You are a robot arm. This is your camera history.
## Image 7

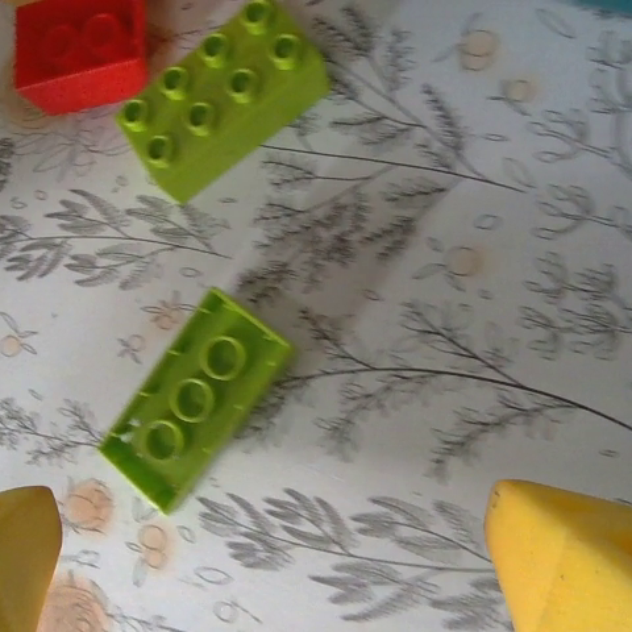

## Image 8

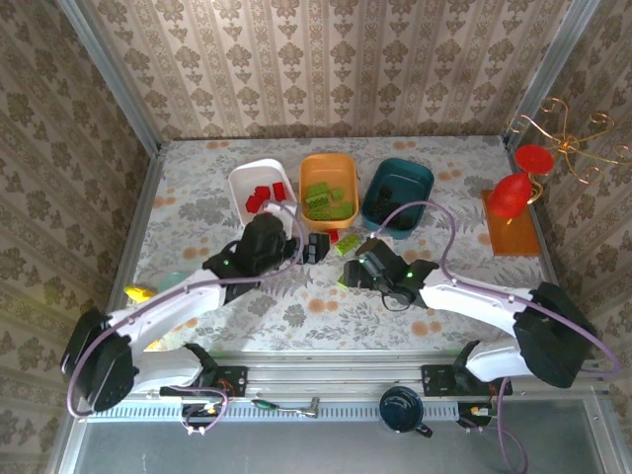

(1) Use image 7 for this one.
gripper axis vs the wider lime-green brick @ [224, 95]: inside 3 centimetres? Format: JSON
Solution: {"value": false}
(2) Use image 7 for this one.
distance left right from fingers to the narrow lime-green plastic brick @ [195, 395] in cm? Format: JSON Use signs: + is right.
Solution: {"right_cm": -2.3}
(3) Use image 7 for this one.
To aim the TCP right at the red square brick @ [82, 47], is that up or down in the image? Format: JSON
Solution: {"value": "up"}
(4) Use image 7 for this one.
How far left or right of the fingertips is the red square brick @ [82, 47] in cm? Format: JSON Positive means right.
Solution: {"right_cm": -6.2}
